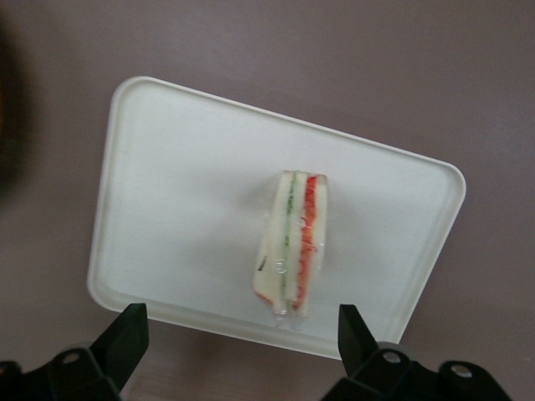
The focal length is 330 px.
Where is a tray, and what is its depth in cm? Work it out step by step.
Location: (185, 192)
Edges: (99, 184), (427, 279)
Size in pixels = √((427 - 99)² + (279 - 184)²) = 341 px
Actual size ≈ 38.9 cm
Distance from the camera = focal length × actual size / size in pixels = 330 × 38.9 / 341 = 37.6 cm
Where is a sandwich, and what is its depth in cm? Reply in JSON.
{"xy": [292, 246], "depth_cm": 29.2}
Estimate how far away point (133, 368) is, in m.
0.13
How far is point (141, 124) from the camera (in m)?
0.33
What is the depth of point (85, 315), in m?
0.39
